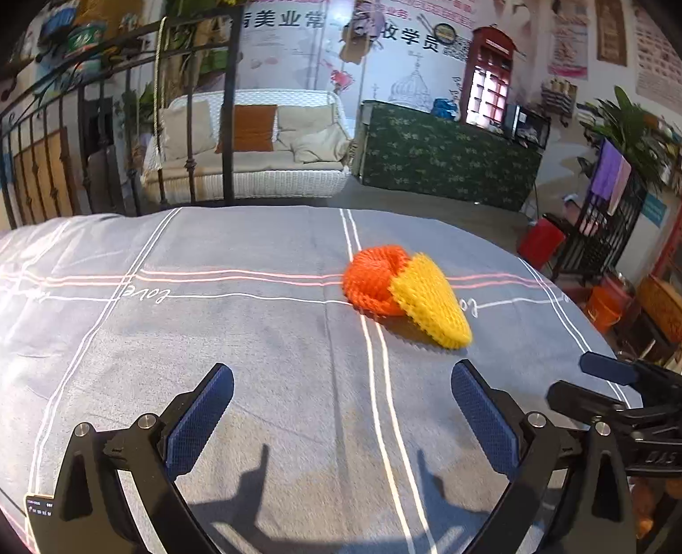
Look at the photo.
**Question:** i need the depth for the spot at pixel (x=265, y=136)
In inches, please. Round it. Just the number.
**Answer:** 58

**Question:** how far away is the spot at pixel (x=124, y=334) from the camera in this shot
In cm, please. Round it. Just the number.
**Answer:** 20

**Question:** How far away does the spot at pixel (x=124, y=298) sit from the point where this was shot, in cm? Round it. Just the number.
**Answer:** 24

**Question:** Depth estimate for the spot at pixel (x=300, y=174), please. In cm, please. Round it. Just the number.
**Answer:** 123

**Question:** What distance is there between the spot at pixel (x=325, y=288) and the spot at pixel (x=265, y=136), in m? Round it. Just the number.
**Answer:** 1.54

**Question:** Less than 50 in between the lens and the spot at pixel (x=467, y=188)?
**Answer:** no

